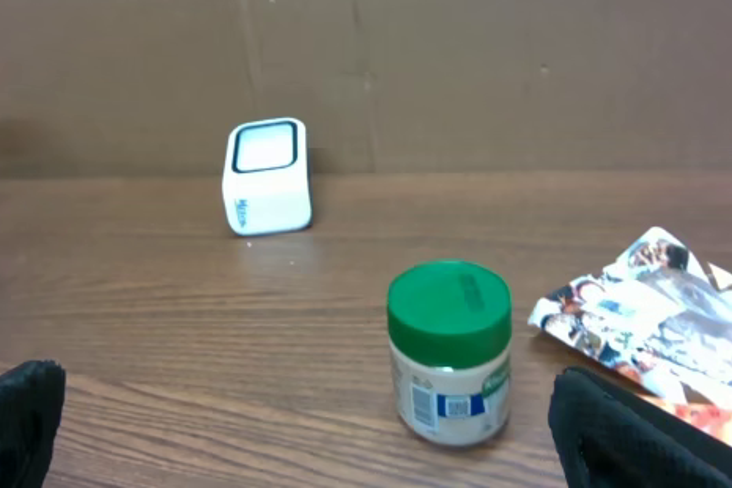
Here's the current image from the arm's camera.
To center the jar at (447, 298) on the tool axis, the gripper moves 0.07 m right and 0.09 m down.
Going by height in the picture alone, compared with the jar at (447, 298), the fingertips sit lower.
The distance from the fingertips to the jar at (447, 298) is 0.19 m.
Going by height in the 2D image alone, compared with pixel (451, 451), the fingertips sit higher.
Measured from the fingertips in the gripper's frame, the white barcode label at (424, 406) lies 0.06 m right, 0.14 m down and 0.13 m forward.
